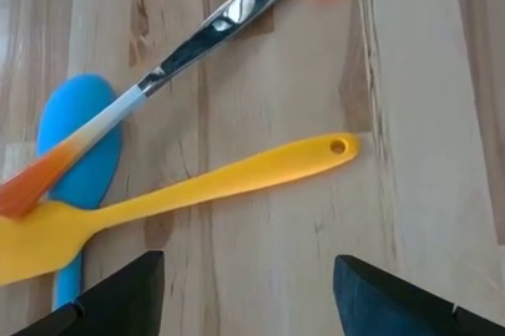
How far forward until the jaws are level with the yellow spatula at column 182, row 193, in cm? 9.7cm.
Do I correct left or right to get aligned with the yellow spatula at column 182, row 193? Left.
